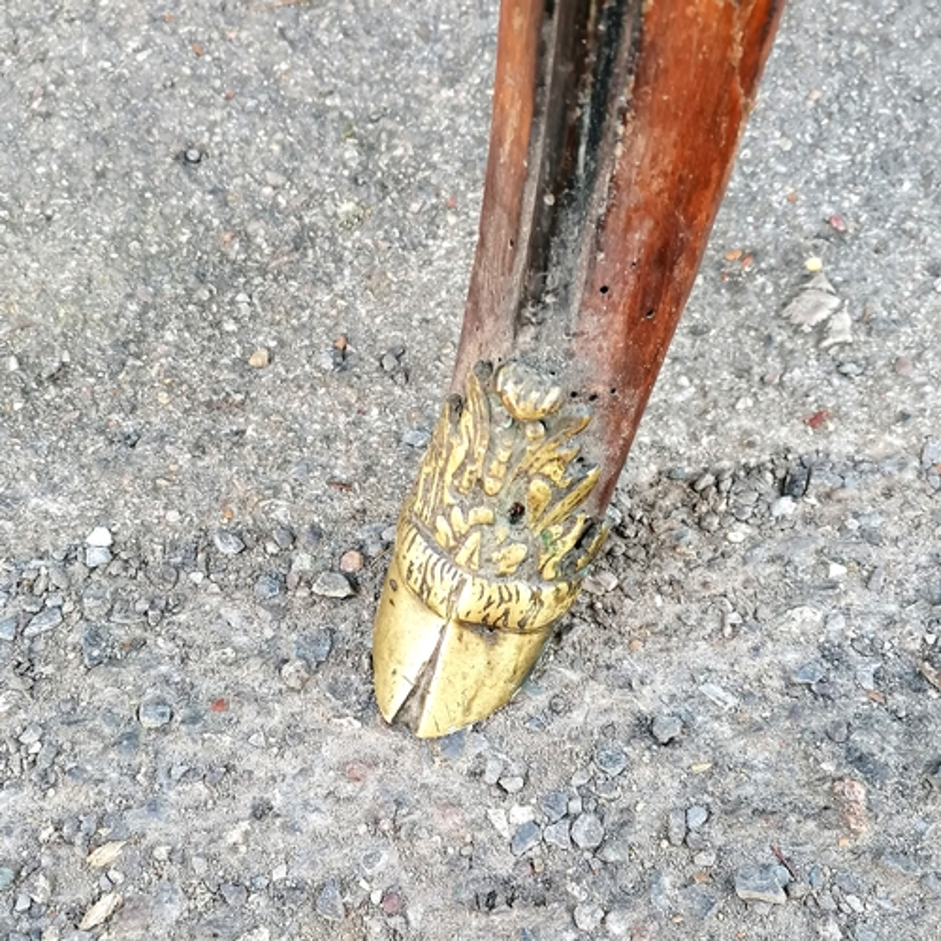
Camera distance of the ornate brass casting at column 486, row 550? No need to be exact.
Roughly 34 centimeters.
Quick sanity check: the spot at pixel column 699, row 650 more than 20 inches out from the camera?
nope
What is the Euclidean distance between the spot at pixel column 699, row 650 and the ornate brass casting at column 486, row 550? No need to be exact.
Roughly 6 centimeters in a straight line.
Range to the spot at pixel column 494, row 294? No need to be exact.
Roughly 32 centimeters.
